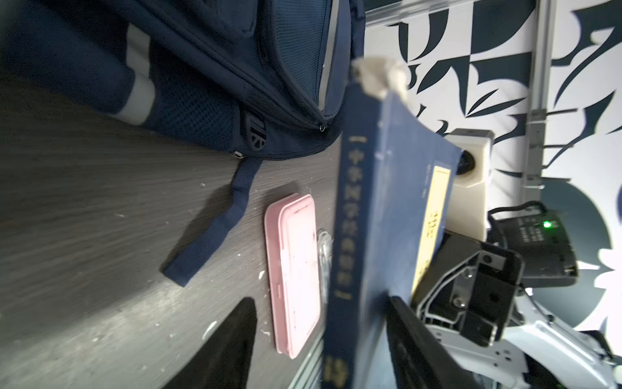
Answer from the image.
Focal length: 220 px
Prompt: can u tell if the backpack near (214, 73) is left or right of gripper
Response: left

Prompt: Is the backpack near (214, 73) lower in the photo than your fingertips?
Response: no

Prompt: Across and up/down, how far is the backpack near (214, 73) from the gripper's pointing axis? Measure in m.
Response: left: 0.069m, up: 0.086m

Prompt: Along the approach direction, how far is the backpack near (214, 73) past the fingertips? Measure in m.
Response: about 0.103m

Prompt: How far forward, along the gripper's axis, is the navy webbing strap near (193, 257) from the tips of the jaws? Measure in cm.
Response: about 7.6cm

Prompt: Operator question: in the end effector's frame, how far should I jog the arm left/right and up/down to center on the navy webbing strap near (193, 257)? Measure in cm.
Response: left: 10.3cm, down: 4.2cm

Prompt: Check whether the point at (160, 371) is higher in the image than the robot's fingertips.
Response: no

